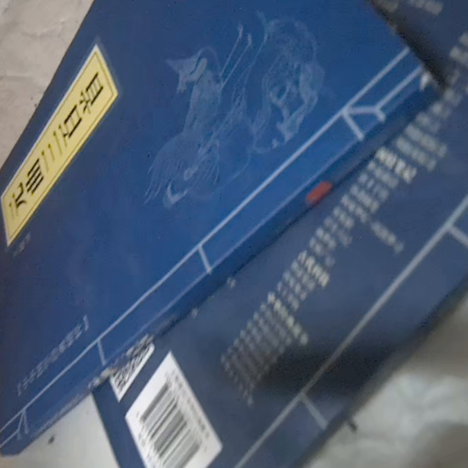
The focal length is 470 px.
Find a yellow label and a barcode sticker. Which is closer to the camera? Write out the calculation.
Yellow label: at (88, 100), depth: about 20.2 cm
Barcode sticker: at (171, 429), depth: about 14.8 cm
Comparison: 14.8 < 20.2
Answer: barcode sticker
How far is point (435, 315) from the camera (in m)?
0.11
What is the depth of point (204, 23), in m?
0.16
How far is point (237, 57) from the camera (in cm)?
14.3
